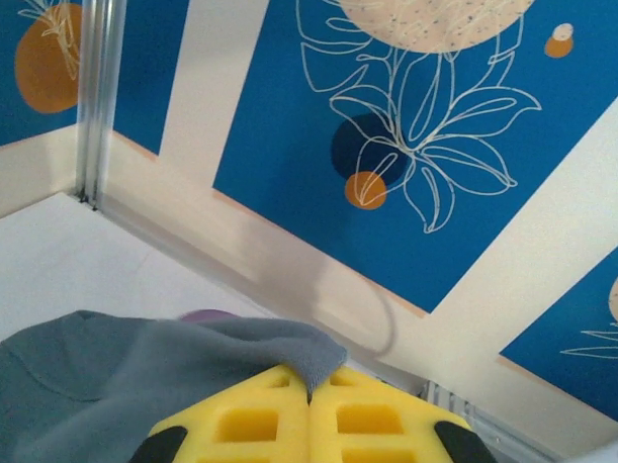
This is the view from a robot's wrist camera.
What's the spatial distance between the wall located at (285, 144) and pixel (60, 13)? About 34.9 cm
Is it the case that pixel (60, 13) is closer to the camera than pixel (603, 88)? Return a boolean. False
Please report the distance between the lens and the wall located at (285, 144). About 58.9 cm
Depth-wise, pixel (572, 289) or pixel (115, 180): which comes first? Pixel (572, 289)
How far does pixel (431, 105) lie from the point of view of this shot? About 49.8 cm
